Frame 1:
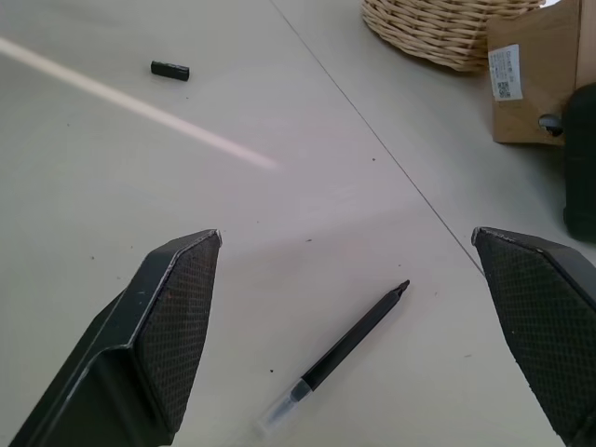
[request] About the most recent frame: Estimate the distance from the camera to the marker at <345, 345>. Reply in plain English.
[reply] The camera is 8.6 inches from the marker at <345, 345>.
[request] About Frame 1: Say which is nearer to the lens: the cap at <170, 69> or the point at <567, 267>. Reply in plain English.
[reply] The point at <567, 267> is closer.
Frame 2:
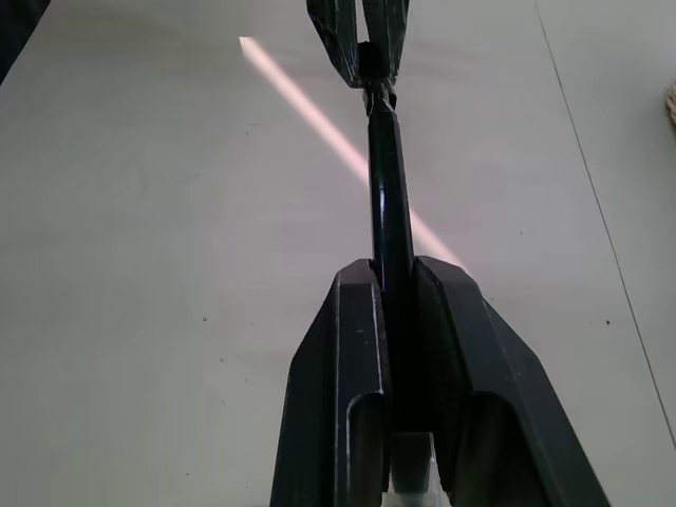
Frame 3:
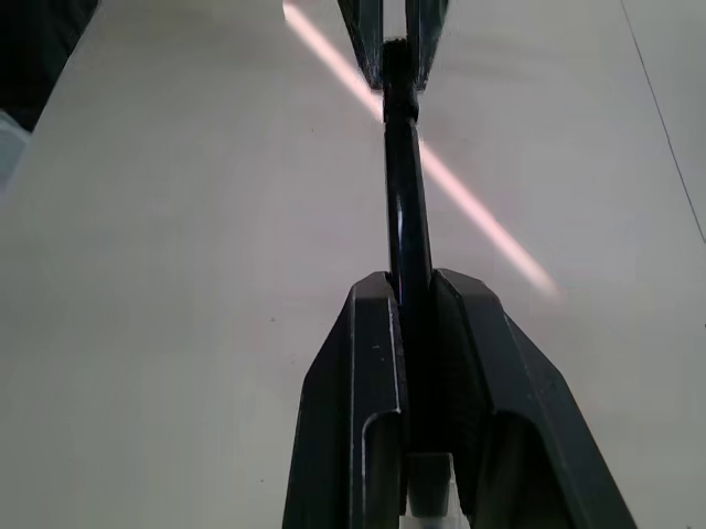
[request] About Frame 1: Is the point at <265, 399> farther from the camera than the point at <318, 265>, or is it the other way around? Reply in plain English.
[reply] Looks like the point at <318, 265>.
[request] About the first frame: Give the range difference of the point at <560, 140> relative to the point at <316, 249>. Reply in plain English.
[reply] Looks like 3.1 inches.
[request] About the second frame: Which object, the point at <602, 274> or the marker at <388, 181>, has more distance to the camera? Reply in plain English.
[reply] Farther: the point at <602, 274>
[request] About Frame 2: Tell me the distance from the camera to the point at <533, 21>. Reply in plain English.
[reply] Around 15.8 inches.
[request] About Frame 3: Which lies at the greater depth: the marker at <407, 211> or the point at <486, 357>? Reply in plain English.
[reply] That would be the marker at <407, 211>.
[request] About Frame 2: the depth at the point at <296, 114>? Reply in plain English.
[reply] It's 10.7 inches away.
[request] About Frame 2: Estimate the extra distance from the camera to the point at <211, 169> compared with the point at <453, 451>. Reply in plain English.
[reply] The point at <211, 169> is 6.8 inches farther back.
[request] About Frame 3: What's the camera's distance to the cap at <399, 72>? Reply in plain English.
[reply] I'd estimate 4.5 inches.
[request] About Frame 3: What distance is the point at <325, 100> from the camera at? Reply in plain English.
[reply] It's roughly 10.3 inches from the lens.
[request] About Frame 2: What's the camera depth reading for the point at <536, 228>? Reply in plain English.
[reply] The point at <536, 228> sits about 10.7 inches away.
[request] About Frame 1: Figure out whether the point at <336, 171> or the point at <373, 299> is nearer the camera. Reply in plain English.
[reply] The point at <373, 299> is closest.
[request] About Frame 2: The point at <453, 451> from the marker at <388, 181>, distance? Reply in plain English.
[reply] 2.4 inches
